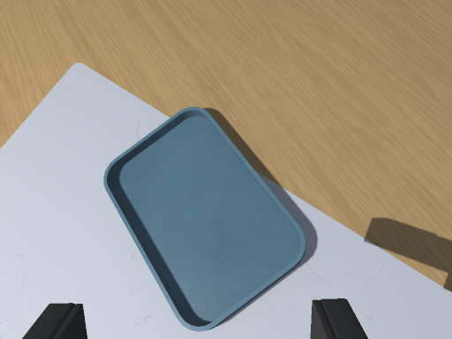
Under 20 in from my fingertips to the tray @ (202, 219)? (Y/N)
Y
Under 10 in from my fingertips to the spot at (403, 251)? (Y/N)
Y
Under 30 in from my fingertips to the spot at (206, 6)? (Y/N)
Y
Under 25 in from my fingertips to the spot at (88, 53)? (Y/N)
Y
